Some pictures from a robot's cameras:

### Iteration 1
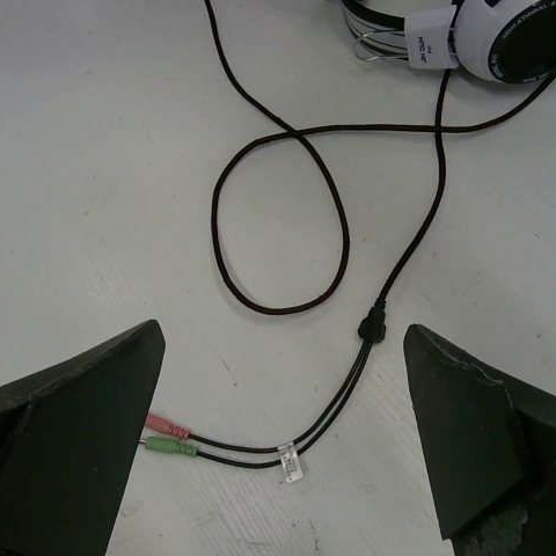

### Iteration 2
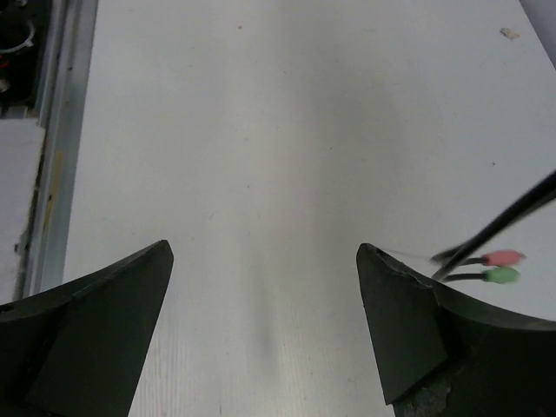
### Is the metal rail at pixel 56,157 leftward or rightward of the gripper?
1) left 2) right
1) left

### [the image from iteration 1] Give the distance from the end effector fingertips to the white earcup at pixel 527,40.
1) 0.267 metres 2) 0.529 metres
1) 0.267 metres

